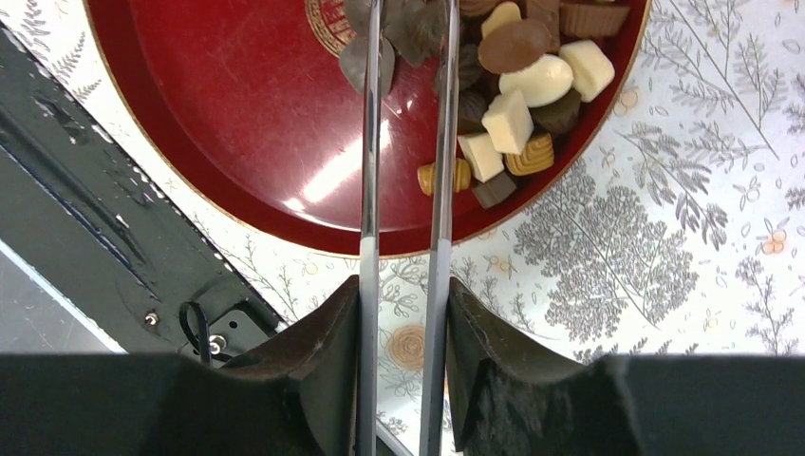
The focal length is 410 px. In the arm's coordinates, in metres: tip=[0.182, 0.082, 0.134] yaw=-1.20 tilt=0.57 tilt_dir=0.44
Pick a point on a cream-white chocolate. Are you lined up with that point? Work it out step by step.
Cream-white chocolate: pixel (593, 70)
Spot straight below the gripper: (415, 202)
Offset right in the picture ≈ 0.096 m
Offset up in the picture ≈ 0.079 m
Picture right, in the arm's axes = (cos(yaw), sin(yaw)) = (cos(-1.20), sin(-1.20)) = (0.362, -0.932)
Picture up, in the arm's axes = (-sin(yaw), cos(yaw)) = (0.932, 0.362)
Move = offset right × picture right + offset up × picture up = 0.096 × (0.362, -0.932) + 0.079 × (0.932, 0.362) = (0.108, -0.061) m
Target = tip + move = (0.182, 0.082) + (0.108, -0.061) = (0.290, 0.021) m
Distance to move = √(0.108² + (-0.061)²) = 0.124 m
Lined up (within 0.02 m)? 0.124 ≥ 0.02, so no
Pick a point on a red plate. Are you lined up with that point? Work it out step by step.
Red plate: pixel (238, 94)
Spot straight below the gripper: (415, 202)
Offset right in the picture ≈ -0.111 m
Offset up in the picture ≈ 0.069 m
Picture right, in the arm's axes = (cos(yaw), sin(yaw)) = (cos(-1.20), sin(-1.20)) = (0.362, -0.932)
Picture up, in the arm's axes = (-sin(yaw), cos(yaw)) = (0.932, 0.362)
Move = offset right × picture right + offset up × picture up = -0.111 × (0.362, -0.932) + 0.069 × (0.932, 0.362) = (0.024, 0.128) m
Target = tip + move = (0.182, 0.082) + (0.024, 0.128) = (0.206, 0.210) m
Distance to move = √(0.024² + 0.128²) = 0.130 m
Lined up (within 0.02 m)? 0.130 ≥ 0.02, so no
